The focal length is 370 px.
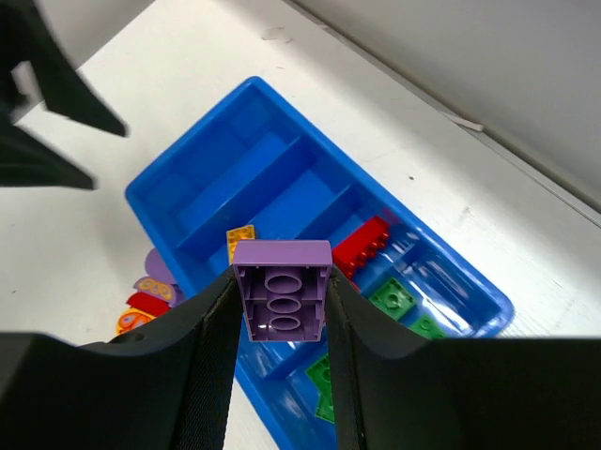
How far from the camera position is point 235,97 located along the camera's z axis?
15.85 inches

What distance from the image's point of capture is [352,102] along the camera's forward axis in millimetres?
458

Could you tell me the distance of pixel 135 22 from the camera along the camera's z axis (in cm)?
65.8

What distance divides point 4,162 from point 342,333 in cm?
31.8

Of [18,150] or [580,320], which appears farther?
[580,320]

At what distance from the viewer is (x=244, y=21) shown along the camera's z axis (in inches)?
22.36

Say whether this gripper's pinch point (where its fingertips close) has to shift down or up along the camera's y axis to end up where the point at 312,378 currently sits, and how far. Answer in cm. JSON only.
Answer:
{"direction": "down", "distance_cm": 11.7}

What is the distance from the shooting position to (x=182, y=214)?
1.542 feet

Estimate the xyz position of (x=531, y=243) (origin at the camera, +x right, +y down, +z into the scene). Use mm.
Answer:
(219, 12, 345)

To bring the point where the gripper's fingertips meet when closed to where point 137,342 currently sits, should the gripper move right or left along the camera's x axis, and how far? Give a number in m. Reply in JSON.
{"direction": "left", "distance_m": 0.025}

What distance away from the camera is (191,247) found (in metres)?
0.401

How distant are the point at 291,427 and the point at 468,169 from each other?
304 millimetres

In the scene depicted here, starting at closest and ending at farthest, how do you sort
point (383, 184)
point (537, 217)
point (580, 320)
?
1. point (580, 320)
2. point (537, 217)
3. point (383, 184)

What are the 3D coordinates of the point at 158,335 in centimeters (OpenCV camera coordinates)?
(-3.0, 2.2, 7.7)

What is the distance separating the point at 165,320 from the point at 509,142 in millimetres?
412

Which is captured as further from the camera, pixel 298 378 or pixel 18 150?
pixel 298 378

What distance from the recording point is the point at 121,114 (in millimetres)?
581

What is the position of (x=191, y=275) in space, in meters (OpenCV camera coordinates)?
(-0.107, 0.044, 0.360)

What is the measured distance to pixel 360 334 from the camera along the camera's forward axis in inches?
3.11

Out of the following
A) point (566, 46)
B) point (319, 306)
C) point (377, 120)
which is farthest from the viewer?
point (377, 120)

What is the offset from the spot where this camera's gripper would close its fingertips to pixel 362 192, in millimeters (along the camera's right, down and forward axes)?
(64, -52, 195)

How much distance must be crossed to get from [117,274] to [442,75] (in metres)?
0.463

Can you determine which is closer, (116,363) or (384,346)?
(116,363)

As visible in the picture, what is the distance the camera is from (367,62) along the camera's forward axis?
0.473m

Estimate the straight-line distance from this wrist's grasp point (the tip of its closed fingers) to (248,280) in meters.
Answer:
0.018

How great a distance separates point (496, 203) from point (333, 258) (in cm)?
17.5

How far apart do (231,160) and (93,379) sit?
0.437 m
